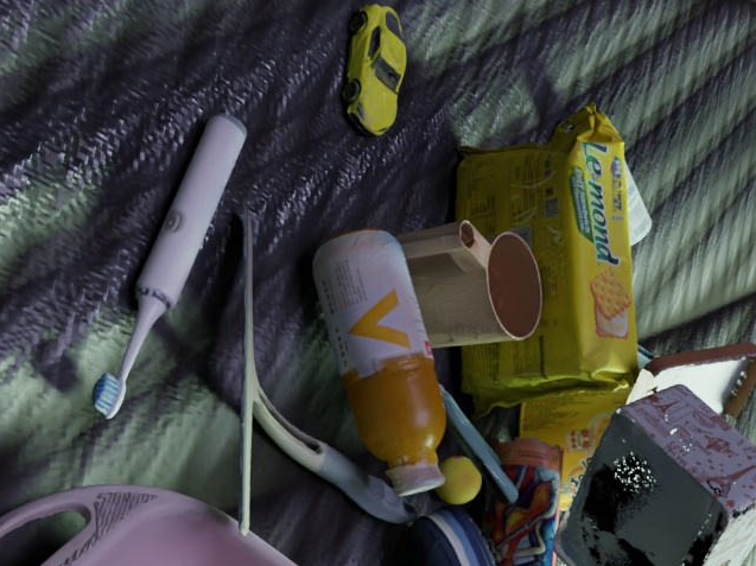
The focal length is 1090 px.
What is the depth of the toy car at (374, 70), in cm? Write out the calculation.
Edges: (383, 5), (368, 134)
Real span ≈ 10.2 cm
Span in pixels = √((383 − 368)² + (134 − 5)²) = 130 px
Distance from the camera = focal length × real span ÷ span in pixels = 1090 × 10.2 ÷ 130 = 85.5 cm
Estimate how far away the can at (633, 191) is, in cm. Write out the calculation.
Edges: (574, 115), (650, 232)
Real span ≈ 14.8 cm
Span in pixels = √((650 − 574)² + (232 − 115)²) = 140 px
Distance from the camera = focal length × real span ÷ span in pixels = 1090 × 14.8 ÷ 140 = 115.2 cm
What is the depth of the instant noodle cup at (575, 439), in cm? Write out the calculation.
Edges: (630, 383), (557, 517)
Real span ≈ 14.8 cm
Span in pixels = √((630 − 557)² + (517 − 383)²) = 153 px
Distance from the camera = focal length × real span ÷ span in pixels = 1090 × 14.8 ÷ 153 = 105.4 cm
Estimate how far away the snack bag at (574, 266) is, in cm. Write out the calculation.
Edges: (588, 104), (606, 387)
Real span ≈ 24.0 cm
Span in pixels = √((606 − 588)² + (387 − 104)²) = 284 px
Distance from the camera = focal length × real span ÷ span in pixels = 1090 × 24.0 ÷ 284 = 92.1 cm
